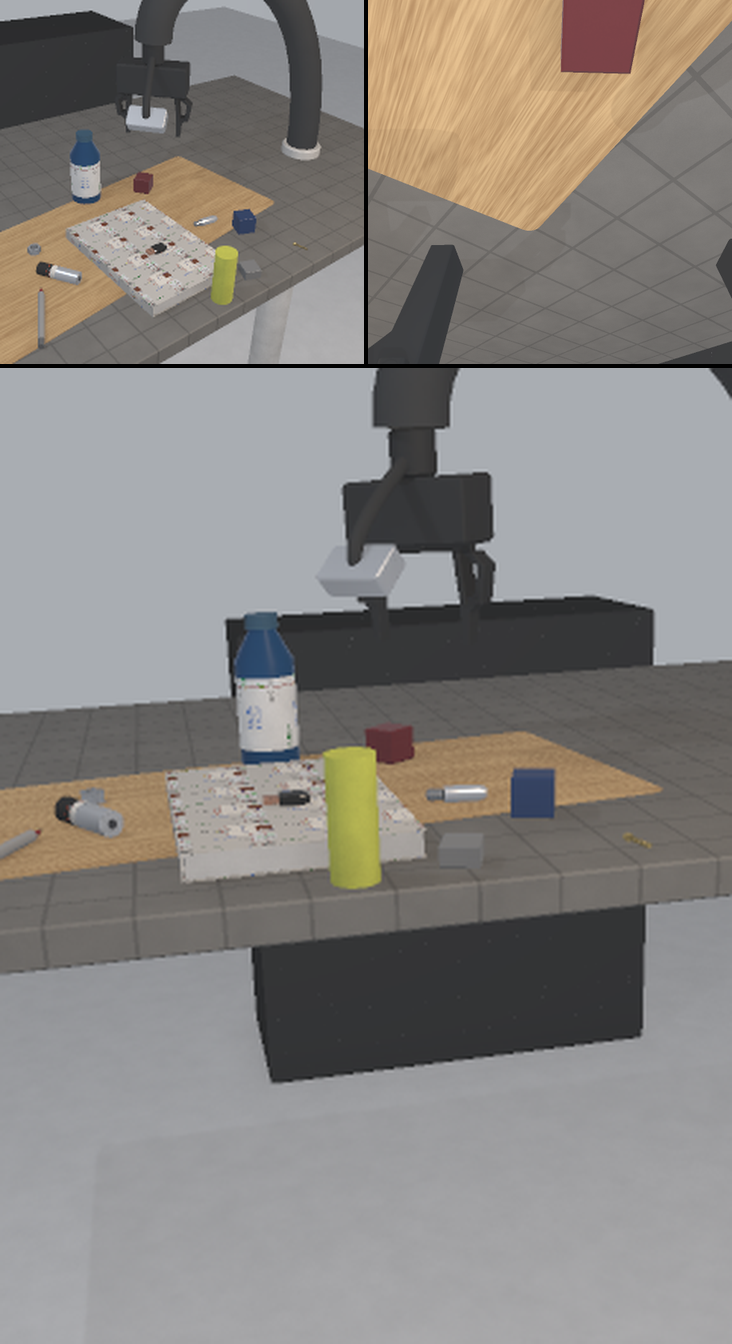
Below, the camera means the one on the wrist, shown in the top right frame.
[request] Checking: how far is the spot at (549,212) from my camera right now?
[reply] 247 millimeters, roughly.
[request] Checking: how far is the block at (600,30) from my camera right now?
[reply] 125 millimeters, roughly.
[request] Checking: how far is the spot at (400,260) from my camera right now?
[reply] 301 millimeters, roughly.
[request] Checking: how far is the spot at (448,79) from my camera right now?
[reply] 174 millimeters, roughly.
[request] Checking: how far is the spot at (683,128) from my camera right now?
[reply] 193 millimeters, roughly.
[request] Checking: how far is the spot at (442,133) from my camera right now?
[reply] 198 millimeters, roughly.
